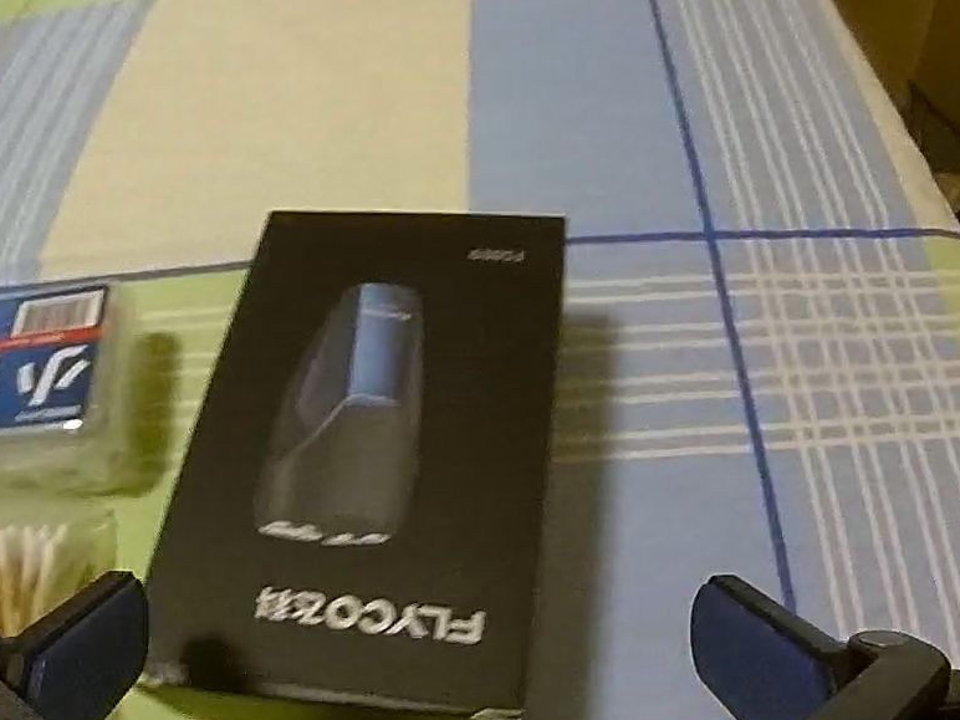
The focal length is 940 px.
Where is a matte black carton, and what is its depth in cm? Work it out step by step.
Pixel: (398, 460)
Edges: (185, 457), (545, 489)
Span in pixels = sqrt((545 - 185)^2 + (489 - 457)^2) = 361 px
Actual span: about 8.0 cm
Distance = focal length * actual span / span in pixels = 940 * 8.0 / 361 = 20.8 cm
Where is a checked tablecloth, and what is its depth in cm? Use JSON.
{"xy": [371, 50], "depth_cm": 36.8}
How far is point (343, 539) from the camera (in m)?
0.19
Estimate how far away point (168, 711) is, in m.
0.22
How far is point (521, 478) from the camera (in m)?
0.20
